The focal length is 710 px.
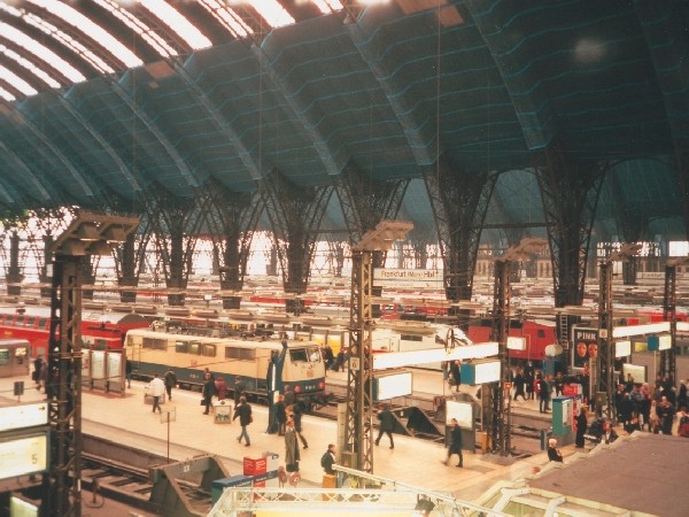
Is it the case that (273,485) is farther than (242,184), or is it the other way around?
(242,184)

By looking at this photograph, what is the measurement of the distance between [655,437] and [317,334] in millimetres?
22488

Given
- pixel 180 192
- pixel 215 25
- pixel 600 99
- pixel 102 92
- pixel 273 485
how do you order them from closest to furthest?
pixel 273 485, pixel 600 99, pixel 215 25, pixel 102 92, pixel 180 192

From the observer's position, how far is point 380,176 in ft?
120

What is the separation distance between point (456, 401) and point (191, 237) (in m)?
30.5

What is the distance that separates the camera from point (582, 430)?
19.4 metres

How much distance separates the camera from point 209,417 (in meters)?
22.5

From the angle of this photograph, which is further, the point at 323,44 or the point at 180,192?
the point at 180,192

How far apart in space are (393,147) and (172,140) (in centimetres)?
1369

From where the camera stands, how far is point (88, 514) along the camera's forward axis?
1395 cm

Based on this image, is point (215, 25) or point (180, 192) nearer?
point (215, 25)

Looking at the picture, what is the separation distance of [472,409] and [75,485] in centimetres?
1000

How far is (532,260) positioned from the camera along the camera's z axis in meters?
68.8

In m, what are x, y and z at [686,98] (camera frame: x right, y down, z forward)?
(11.32, -5.31, 23.42)

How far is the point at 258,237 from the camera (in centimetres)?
7575

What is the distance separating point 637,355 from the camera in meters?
27.7

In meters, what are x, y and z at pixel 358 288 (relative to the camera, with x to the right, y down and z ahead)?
(0.31, 0.66, 15.44)

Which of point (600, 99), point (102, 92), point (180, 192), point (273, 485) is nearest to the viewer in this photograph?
point (273, 485)

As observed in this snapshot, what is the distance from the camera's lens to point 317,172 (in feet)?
126

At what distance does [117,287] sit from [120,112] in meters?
16.5

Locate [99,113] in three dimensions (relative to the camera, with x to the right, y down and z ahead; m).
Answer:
(-14.46, -8.57, 41.72)

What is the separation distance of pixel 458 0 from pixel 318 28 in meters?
6.55

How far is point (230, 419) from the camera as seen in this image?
21.7 meters
